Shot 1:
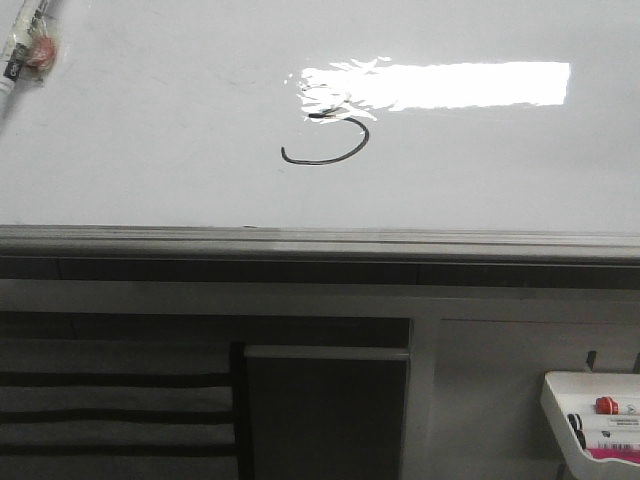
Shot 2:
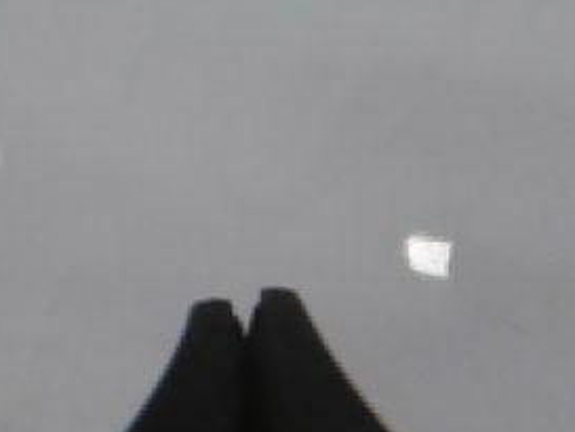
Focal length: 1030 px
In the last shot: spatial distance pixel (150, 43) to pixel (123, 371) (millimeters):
109
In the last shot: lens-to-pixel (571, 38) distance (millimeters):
308
